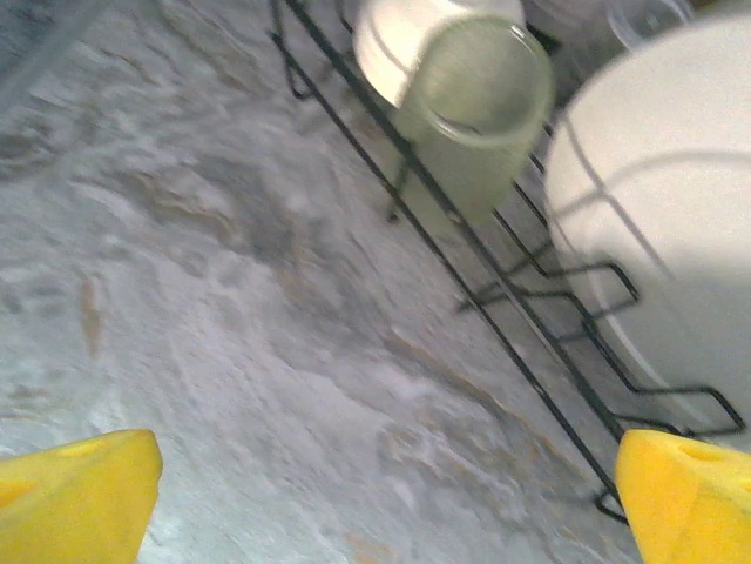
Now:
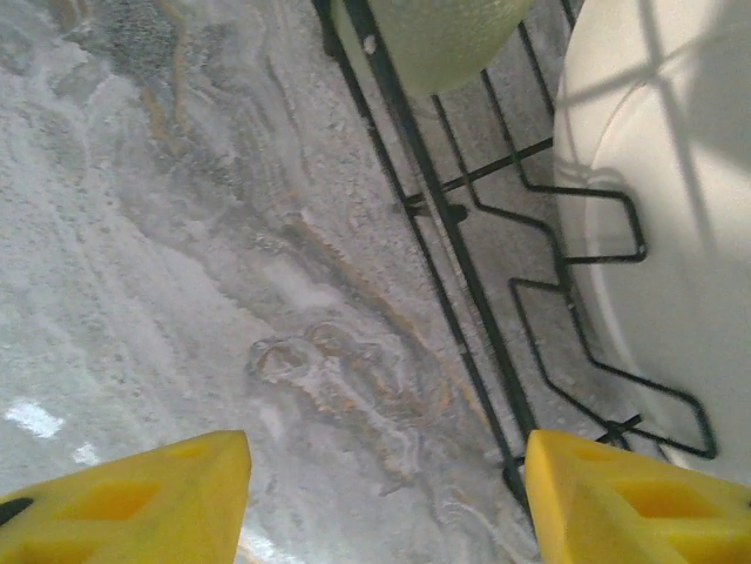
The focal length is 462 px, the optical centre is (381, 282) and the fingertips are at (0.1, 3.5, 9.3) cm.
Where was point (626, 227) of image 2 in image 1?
[620, 283]
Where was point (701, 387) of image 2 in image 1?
[711, 379]
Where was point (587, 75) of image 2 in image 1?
[562, 199]
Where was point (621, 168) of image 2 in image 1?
[603, 249]
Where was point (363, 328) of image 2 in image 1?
[455, 405]
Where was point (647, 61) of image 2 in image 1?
[594, 186]
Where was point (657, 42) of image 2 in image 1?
[596, 176]
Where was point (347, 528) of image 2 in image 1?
out of view
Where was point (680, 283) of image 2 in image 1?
[667, 309]
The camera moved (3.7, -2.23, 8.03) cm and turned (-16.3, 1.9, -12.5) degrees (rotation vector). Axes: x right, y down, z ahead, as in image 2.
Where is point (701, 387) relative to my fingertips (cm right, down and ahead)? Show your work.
Same point in image 1: (711, 379)
Lens distortion: small
Without the rotation = (711, 379) rotated by (16.3, -1.9, 12.5) degrees = (664, 310)
Parallax in y = 310 - 387 = -77 px
Pixels from centre = 310 - 282 = 28 px
Depth = (focal length × move down - pixels from centre × move ahead) / parallax = (462 × (-2.23) - 28 × 8.03) / (-77) = (-1030.26 - 224.84) / (-77) = -1255.1 / (-77) = 16.3 cm
Right of the camera ≈ 11.4 cm
Down from the camera ≈ 3.8 cm
From the fingertips = (right, down, depth) - fingertips = (11.4, 3.8, 16.3) - (0.1, 3.5, 9.3) = (11.3, 0.3, 7.0) cm
Between the fingers? no
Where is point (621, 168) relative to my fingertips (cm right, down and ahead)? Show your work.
Same point in image 1: (603, 249)
Lens distortion: small, but there's too little parallax to triangulate reliably
Estimated depth ≈ 15.7 cm
Right of the camera = (x - centre x) × depth / focal length = (621 - 381) × 15.7 / 462 = 8.2 cm
Down from the camera = (y - centre y) × depth / focal length = (168 - 282) × 15.7 / 462 = -3.9 cm
From the fingertips = (right, down, depth) - fingertips = (8.2, -3.9, 15.7) - (0.1, 3.5, 9.3) = (8.1, -7.4, 6.4) cm
Between the fingers? no
